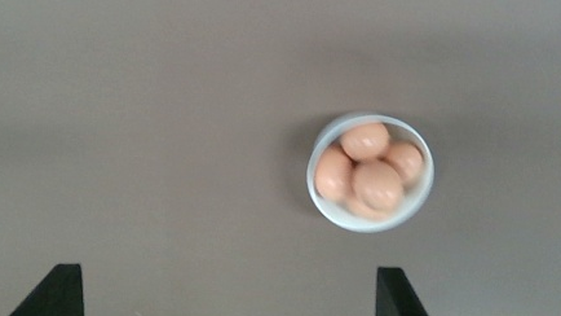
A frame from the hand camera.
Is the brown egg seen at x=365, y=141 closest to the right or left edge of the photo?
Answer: right
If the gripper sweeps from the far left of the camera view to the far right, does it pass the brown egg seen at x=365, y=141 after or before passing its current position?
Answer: after
